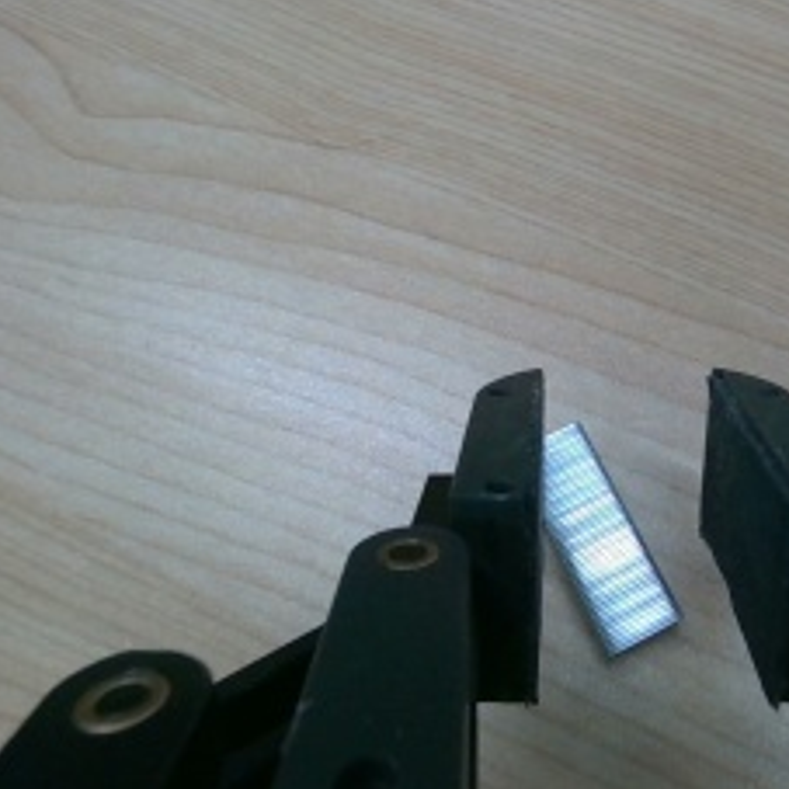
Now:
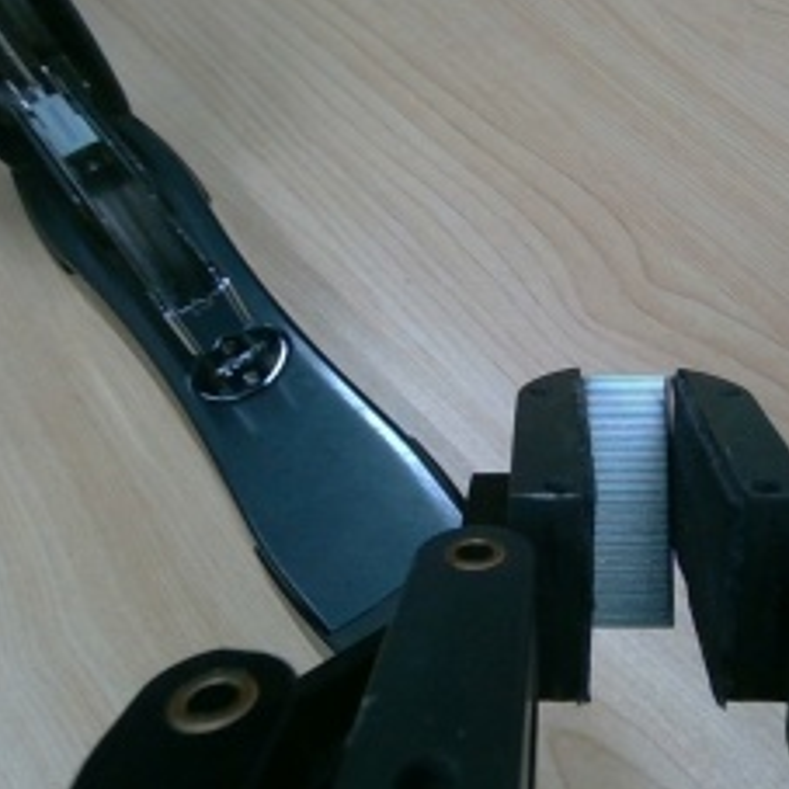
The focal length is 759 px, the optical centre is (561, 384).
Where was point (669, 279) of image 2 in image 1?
[112, 101]
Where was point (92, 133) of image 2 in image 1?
out of view
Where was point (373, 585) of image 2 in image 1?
out of view
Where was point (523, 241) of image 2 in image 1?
out of view
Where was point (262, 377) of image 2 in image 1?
out of view
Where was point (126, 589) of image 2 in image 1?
out of view
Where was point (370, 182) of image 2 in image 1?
out of view
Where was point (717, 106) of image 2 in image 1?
out of view
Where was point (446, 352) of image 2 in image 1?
out of view
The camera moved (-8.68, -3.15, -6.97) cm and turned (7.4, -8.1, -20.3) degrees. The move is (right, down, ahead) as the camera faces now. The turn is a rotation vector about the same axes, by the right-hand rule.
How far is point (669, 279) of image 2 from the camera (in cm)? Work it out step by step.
In image 1: (112, 101)
Lens distortion: small
Corrected for the turn = (112, 101) rotated by (-7.4, 8.1, 20.3) degrees = (355, 115)
Disparity in x = 355 - 669 = -314 px
Pixels from centre = 355 - 561 = -206 px
Depth = (focal length * move right - pixels from centre * move ahead) / disparity = (759 * (-8.68) - (-206) * (-6.97)) / (-314) = (-6588.12 - 1435.82) / (-314) = -8023.94 / (-314) = 25.6 cm
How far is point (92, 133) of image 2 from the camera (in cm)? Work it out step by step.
In image 1: out of view, so can't triangulate
Depth ~ 23.2 cm
